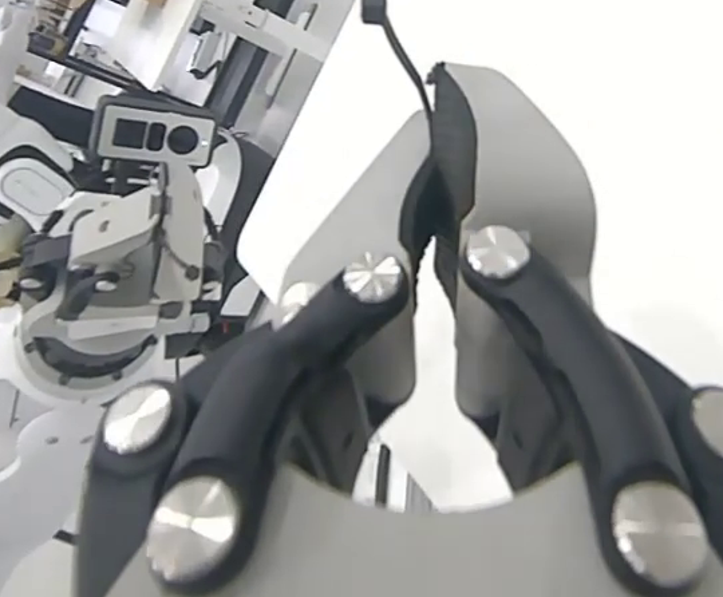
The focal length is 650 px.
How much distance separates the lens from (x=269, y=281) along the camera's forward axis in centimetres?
65.9

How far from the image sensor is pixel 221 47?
2449 millimetres

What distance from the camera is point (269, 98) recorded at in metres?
2.176

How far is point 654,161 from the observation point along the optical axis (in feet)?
1.081

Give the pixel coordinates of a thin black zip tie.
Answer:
[394,43]

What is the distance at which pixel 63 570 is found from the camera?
2.745 m

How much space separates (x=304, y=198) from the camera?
646mm

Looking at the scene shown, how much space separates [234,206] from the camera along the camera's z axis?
5.674 ft

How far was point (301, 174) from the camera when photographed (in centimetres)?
66.0
